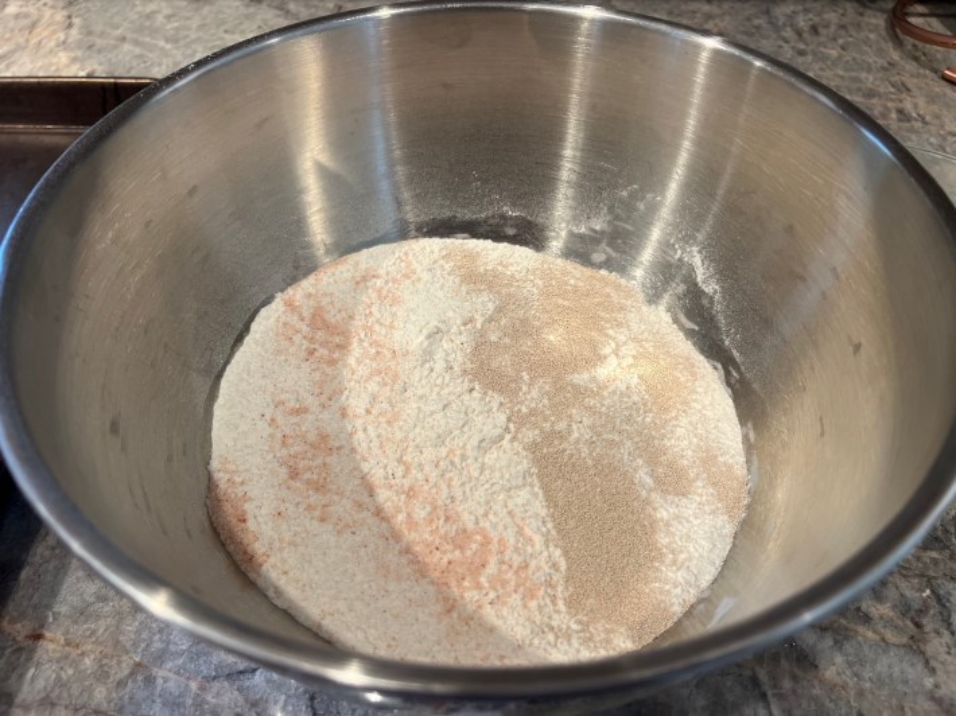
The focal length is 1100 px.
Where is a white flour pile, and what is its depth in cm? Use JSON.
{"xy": [475, 458], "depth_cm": 33.4}
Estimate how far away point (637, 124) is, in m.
0.389
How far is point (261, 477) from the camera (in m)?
0.328
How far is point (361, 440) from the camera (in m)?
0.341
